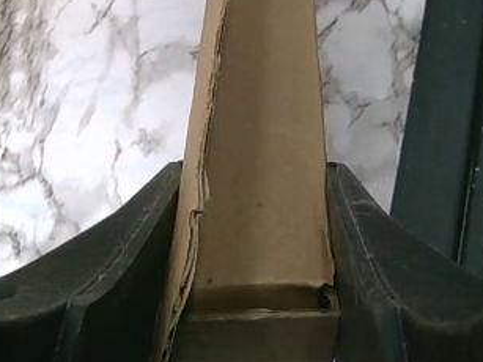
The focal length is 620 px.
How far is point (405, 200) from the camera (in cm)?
32.5
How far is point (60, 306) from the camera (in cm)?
6.6
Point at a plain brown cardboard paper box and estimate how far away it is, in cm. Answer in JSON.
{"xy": [250, 274], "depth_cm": 11.3}
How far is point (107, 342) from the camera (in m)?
0.074
